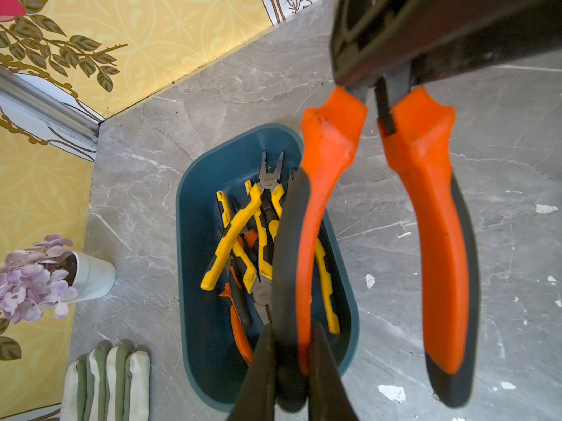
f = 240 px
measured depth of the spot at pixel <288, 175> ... 30 cm
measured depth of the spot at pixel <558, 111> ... 22 cm
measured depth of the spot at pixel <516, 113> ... 24 cm
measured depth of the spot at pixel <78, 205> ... 49 cm
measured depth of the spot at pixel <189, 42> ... 44 cm
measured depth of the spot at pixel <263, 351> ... 8 cm
